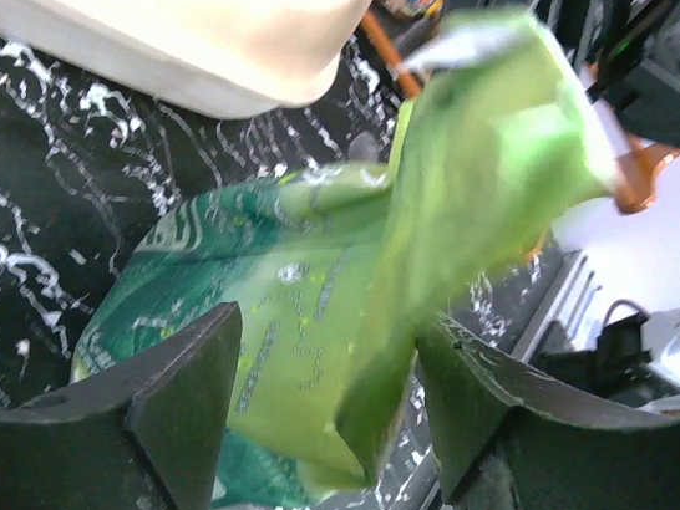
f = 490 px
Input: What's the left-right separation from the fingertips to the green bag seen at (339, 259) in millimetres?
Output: Right 5 mm.
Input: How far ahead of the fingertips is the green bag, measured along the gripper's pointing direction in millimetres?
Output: Approx. 35 mm.
